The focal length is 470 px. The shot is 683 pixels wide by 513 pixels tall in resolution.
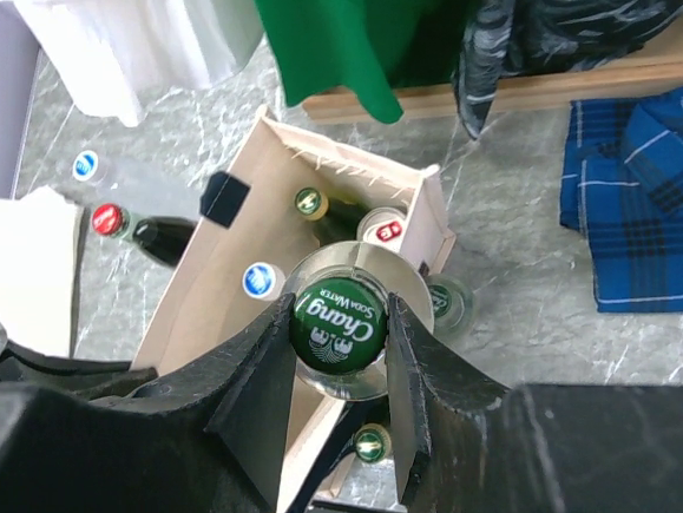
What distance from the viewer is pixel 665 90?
0.48m

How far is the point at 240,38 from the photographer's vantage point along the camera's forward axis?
1.345 feet

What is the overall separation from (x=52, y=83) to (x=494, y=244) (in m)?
0.78

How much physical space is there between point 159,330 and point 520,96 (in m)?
0.46

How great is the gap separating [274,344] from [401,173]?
23.6 centimetres

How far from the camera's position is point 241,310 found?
47.0cm

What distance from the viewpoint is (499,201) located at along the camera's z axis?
54.5cm

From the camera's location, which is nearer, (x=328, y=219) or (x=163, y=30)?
(x=163, y=30)

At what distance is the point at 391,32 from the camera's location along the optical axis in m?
0.47

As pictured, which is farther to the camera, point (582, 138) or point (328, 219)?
point (582, 138)

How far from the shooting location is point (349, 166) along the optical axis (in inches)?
14.02

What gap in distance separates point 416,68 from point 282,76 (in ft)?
0.70

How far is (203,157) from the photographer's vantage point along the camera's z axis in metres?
0.68

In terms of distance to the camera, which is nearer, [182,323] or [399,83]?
[182,323]

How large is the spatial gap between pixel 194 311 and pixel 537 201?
1.291 ft

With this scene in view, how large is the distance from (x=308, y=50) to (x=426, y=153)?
232 mm

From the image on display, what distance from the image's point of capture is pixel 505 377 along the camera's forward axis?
1.669ft

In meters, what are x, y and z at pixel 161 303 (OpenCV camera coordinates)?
(-0.135, 0.035, 0.352)

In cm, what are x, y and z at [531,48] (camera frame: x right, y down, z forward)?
(18.3, -20.1, 43.6)

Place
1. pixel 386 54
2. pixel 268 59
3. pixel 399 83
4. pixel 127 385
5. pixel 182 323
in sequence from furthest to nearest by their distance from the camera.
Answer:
1. pixel 268 59
2. pixel 399 83
3. pixel 386 54
4. pixel 182 323
5. pixel 127 385

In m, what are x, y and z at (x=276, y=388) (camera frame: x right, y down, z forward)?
(-0.010, 0.021, 0.076)

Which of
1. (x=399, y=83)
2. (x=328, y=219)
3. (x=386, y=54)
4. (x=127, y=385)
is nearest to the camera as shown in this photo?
(x=127, y=385)

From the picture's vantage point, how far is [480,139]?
56.4cm
